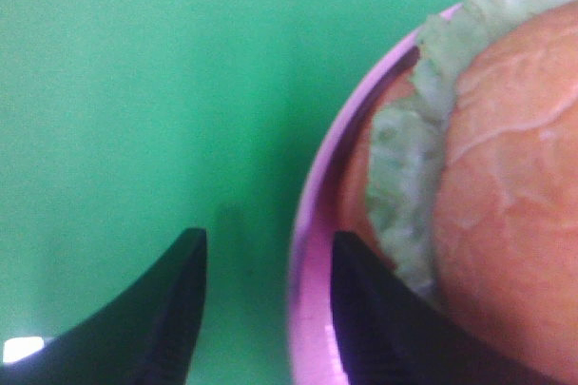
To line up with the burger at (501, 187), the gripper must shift right.
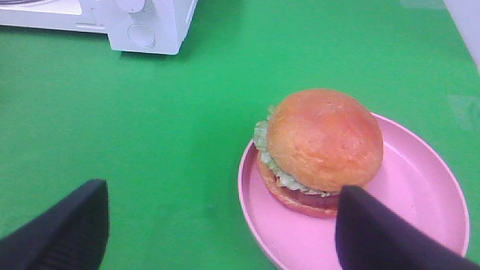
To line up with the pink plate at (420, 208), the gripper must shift right.
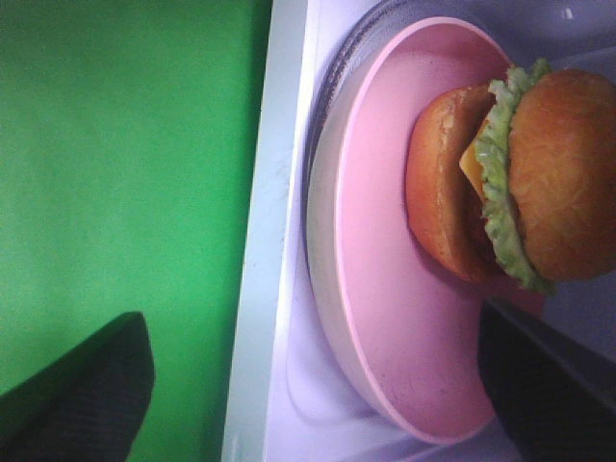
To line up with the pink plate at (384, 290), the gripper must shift right.
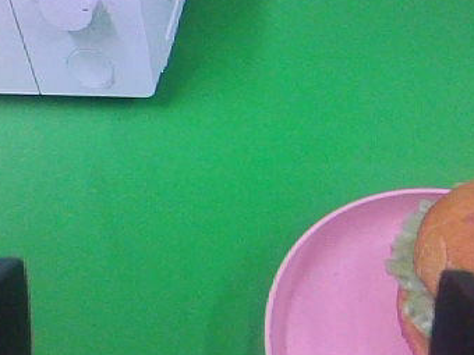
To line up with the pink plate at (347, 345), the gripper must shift right.
